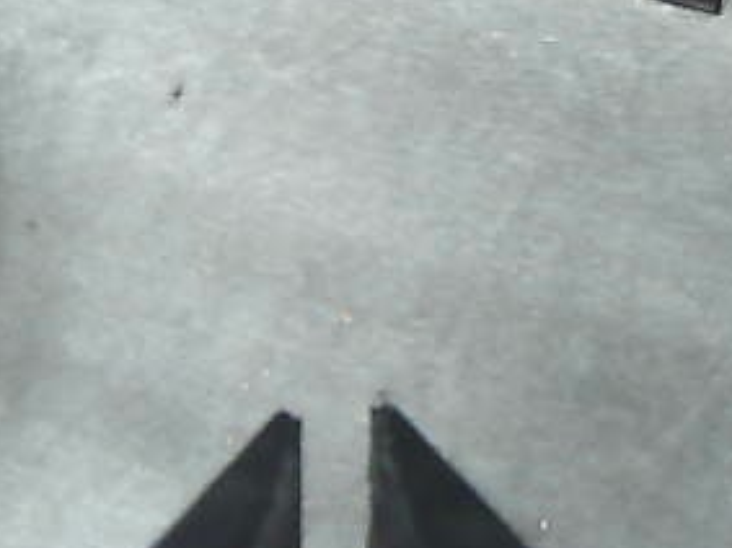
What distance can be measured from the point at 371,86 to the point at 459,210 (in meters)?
0.035

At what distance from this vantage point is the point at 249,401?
23.6cm

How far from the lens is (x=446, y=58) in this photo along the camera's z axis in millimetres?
252

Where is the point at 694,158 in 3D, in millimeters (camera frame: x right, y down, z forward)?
(66, -23, 237)

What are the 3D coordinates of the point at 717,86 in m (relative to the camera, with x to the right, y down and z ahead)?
(0.072, -0.039, 0.241)

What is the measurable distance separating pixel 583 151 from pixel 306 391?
2.95 inches

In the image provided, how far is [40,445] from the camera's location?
23.9 cm

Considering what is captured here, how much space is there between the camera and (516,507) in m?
0.222

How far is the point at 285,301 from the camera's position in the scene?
0.241 meters

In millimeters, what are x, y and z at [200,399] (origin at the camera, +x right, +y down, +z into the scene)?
(-33, 25, 237)

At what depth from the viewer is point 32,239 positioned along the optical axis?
25.4cm

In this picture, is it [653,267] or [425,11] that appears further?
[425,11]

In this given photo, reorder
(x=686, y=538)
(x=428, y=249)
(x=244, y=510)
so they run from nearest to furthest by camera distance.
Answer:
(x=244, y=510)
(x=686, y=538)
(x=428, y=249)

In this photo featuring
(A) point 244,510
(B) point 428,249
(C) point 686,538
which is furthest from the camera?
(B) point 428,249

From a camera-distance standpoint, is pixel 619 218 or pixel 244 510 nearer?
pixel 244 510

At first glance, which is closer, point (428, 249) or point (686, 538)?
point (686, 538)

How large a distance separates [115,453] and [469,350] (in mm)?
74

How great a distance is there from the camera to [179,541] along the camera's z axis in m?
0.097

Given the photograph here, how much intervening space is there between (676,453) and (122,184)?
0.415 feet

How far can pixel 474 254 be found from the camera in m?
0.238

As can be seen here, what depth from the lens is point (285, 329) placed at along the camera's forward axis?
0.783 ft

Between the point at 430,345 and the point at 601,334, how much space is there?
0.033 m

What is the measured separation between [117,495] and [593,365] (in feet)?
0.316
